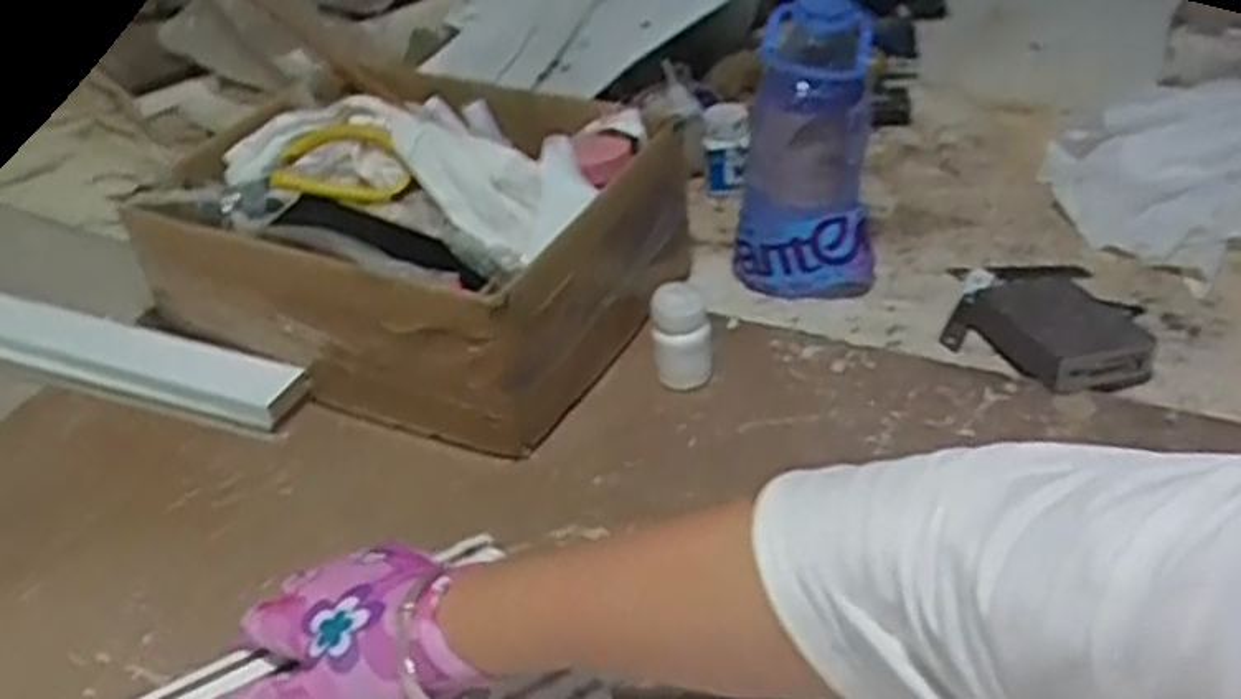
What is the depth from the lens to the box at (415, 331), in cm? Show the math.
Edges: (158, 311), (690, 226)
Physical size across the line of sight ≈ 38.7 cm
Size in pixels = sqrt((690 - 158)^2 + (311 - 226)^2) = 539 px
Focal length ≈ 1090 px
Depth = focal length * physical size / size in pixels = 1090 * 38.7 / 539 = 78.3 cm
